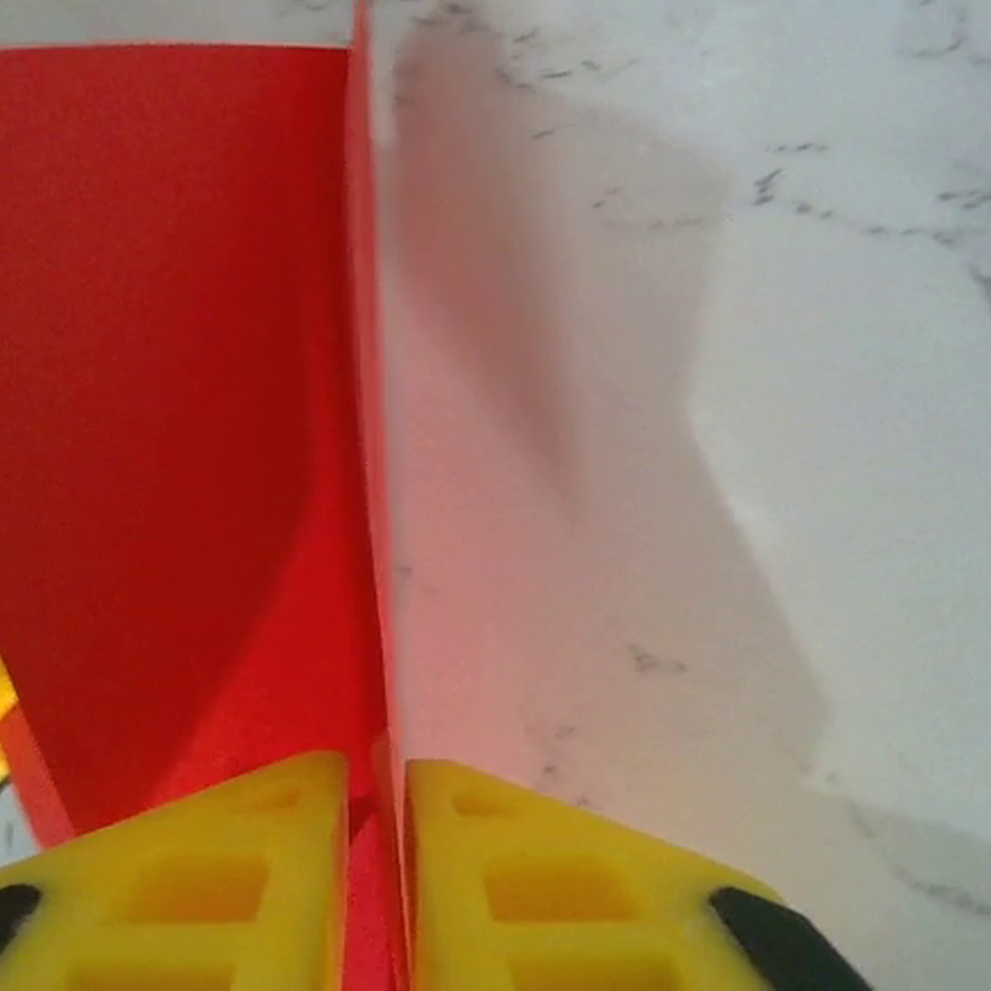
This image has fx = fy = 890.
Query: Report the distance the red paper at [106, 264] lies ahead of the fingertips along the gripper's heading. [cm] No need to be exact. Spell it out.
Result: four centimetres
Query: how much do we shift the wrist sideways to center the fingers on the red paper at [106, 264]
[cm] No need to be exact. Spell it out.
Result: three centimetres to the left
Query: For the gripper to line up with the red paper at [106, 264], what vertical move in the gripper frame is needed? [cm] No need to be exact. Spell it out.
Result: five centimetres up
